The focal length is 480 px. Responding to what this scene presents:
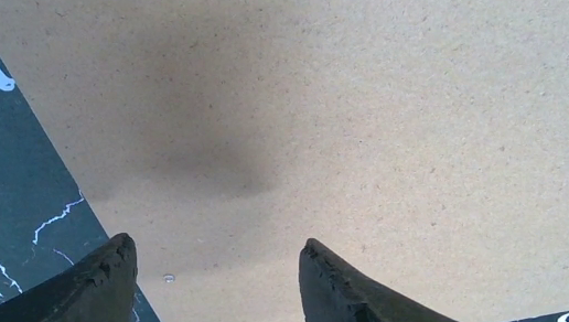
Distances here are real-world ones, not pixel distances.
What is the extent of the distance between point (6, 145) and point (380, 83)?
11.9 cm

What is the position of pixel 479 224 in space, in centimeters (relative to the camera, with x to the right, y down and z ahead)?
(7.6, 2.5, 19.9)

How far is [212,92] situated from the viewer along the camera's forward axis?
0.470 feet

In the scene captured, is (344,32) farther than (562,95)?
No

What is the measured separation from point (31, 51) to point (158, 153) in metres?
0.049

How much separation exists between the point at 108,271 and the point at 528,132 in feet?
0.470

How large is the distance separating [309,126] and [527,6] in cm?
6.8

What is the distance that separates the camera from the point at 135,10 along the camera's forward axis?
0.407 ft

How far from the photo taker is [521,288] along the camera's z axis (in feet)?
0.763

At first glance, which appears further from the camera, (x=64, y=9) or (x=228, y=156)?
(x=228, y=156)

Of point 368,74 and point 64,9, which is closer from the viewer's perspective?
point 64,9

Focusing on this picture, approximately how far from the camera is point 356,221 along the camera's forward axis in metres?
0.187

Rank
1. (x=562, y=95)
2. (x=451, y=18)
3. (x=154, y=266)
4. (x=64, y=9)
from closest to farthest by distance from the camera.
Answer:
(x=64, y=9) → (x=451, y=18) → (x=562, y=95) → (x=154, y=266)

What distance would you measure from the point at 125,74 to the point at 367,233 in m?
0.111

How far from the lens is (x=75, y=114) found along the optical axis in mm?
139

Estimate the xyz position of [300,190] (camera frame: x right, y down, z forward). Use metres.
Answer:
(0.005, 0.011, 0.173)

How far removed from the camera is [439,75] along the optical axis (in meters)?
0.152

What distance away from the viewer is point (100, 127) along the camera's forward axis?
0.472ft

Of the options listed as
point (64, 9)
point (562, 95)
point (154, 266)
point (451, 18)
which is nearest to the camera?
point (64, 9)

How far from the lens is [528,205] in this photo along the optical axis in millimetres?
196

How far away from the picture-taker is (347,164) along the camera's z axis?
0.552 ft

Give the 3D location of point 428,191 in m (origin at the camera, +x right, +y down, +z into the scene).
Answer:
(0.052, 0.011, 0.182)
